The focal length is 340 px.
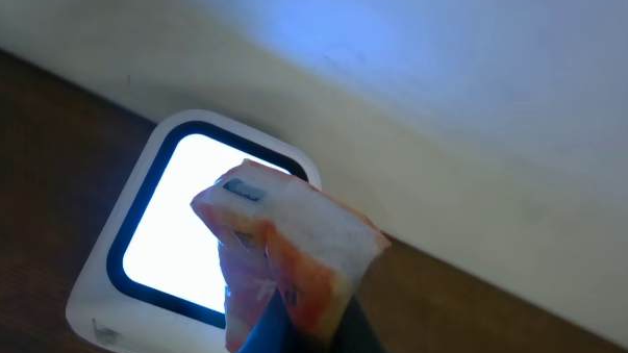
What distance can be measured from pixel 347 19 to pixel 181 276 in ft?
0.453

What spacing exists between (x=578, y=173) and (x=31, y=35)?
346 millimetres

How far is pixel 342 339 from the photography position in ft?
0.212

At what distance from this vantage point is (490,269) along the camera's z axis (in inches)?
10.80

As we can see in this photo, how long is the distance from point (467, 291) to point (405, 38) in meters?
0.212

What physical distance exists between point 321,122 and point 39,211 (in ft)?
0.591

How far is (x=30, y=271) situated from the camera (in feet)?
0.613

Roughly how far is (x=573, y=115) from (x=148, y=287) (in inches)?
8.18

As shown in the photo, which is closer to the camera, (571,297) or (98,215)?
(98,215)

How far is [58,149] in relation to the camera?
22.2 cm

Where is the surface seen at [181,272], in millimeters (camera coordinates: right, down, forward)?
(-59, 43, 149)

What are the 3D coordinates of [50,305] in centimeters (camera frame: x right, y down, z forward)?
(-14.5, 7.1, 18.2)

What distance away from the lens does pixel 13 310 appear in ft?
0.579

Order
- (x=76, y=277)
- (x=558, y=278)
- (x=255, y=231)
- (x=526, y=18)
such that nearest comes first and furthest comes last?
(x=255, y=231), (x=526, y=18), (x=76, y=277), (x=558, y=278)

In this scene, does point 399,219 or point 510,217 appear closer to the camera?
point 510,217

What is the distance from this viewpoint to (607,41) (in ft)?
0.429

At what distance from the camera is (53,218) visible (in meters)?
0.203

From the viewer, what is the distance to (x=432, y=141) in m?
0.193

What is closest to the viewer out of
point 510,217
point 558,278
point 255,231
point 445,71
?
point 255,231

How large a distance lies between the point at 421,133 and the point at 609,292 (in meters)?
0.204

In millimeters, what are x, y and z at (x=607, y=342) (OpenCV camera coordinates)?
(256, 145, 295)

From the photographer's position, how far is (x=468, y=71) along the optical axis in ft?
0.515
